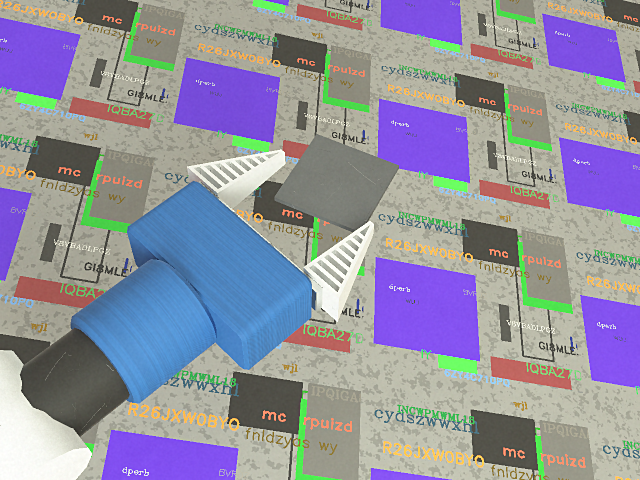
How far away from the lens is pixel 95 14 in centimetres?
89.8

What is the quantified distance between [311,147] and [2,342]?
27.3 centimetres

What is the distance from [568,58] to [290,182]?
1.745ft

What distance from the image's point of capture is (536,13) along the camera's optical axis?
1.069 meters

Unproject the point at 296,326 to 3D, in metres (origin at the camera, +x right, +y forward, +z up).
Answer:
(-0.015, 0.582, -0.055)

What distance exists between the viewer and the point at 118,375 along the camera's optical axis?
52.9cm

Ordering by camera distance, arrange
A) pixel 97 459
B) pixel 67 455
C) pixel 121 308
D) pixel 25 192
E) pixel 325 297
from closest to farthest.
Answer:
pixel 67 455, pixel 121 308, pixel 325 297, pixel 97 459, pixel 25 192

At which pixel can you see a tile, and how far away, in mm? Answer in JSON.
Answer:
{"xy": [337, 183], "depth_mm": 630}

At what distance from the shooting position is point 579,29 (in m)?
1.071

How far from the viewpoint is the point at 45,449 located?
49.0cm

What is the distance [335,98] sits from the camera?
0.911 m

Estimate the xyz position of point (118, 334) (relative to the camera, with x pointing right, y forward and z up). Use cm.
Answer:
(-11.6, 52.5, -5.4)

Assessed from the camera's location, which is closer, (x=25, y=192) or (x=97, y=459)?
(x=97, y=459)

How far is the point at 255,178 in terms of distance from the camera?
2.073 ft

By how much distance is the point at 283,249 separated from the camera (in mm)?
791

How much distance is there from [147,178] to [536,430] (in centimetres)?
39.2

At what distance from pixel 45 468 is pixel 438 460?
330 mm
